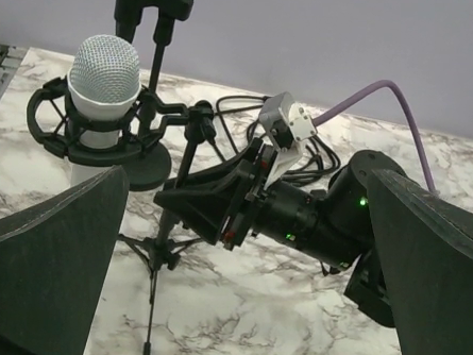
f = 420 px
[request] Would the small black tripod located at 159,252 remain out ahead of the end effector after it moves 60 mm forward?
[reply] Yes.
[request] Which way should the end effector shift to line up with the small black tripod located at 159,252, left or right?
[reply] Left.
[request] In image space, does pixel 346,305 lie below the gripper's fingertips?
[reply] Yes.
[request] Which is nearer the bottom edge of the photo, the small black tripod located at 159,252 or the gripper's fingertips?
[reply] The small black tripod located at 159,252.
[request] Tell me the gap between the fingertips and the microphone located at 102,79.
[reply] Approximately 172 mm.
